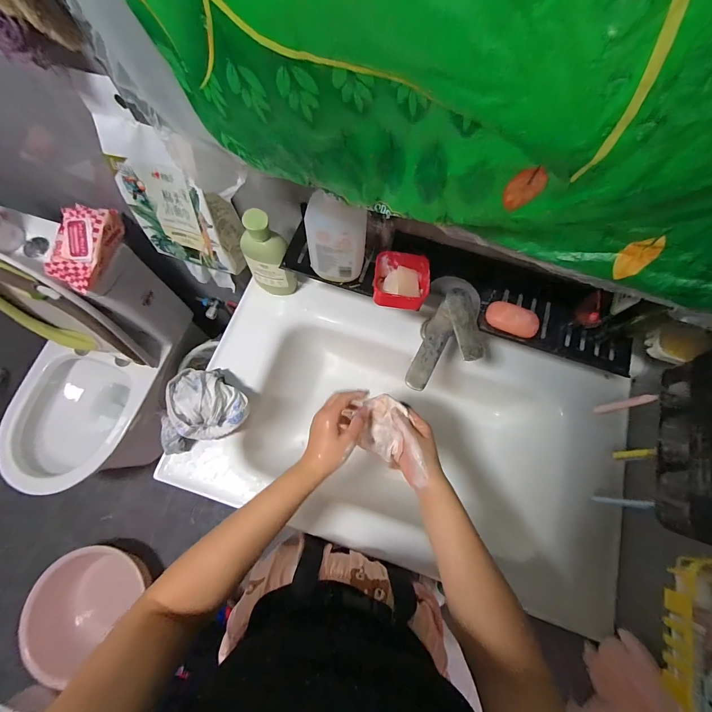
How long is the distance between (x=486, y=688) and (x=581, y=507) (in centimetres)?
39.5

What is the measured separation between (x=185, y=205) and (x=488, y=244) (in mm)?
537

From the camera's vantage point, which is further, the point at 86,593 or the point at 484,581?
the point at 86,593

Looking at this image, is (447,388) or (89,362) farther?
(89,362)

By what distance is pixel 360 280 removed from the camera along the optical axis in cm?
55.9

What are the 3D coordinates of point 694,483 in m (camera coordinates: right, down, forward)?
(0.374, 0.141, 0.363)

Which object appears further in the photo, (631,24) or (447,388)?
(447,388)

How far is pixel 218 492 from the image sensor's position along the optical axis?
1.939ft

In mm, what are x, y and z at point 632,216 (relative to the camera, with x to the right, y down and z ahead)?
(197, -100, 235)

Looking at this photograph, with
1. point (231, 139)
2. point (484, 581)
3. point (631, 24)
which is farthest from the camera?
point (484, 581)

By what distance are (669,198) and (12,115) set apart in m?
1.093

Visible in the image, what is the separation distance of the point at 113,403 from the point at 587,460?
1.440 m

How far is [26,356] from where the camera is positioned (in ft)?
4.119

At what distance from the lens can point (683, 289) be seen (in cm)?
27.4

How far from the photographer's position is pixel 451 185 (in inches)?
9.39

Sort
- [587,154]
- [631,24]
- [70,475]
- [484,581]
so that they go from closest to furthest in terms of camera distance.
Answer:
[631,24] < [587,154] < [484,581] < [70,475]

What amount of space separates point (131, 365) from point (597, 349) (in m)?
1.209

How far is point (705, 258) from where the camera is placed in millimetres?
247

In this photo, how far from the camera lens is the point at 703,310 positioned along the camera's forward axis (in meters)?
0.278

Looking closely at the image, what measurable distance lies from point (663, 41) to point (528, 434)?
67.0 cm

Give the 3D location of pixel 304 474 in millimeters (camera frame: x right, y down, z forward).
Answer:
(-68, 157, 435)

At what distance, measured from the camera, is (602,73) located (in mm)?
147

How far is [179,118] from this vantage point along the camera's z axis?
0.295 metres
